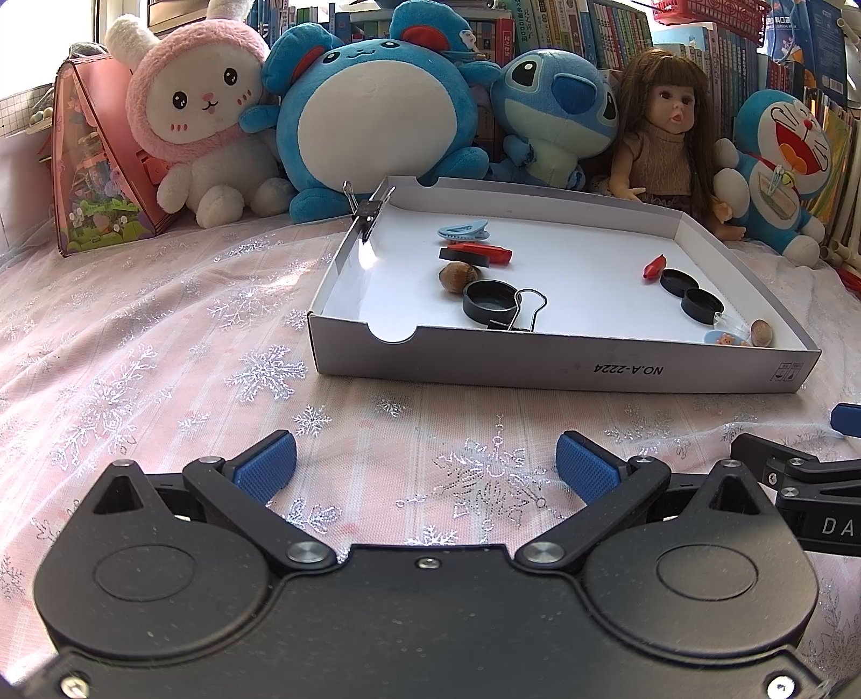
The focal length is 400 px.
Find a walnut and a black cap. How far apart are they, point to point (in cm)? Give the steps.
Walnut: pixel (458, 277), depth: about 23.5 cm
Black cap: pixel (488, 301), depth: about 22.9 cm
Gap in the image plane: about 2.3 cm
Depth gap = 23.5 - 22.9 = 0.6 cm
Straight-line distance = sqrt(gap in the image plane^2 + depth gap^2) = sqrt(2.3^2 + 0.6^2) = 2.4 cm
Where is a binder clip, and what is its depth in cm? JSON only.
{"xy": [525, 315], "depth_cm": 23.1}
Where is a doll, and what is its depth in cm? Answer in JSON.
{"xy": [664, 129], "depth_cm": 35.0}
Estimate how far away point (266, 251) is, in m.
0.282
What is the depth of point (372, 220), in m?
0.270
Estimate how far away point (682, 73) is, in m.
0.298
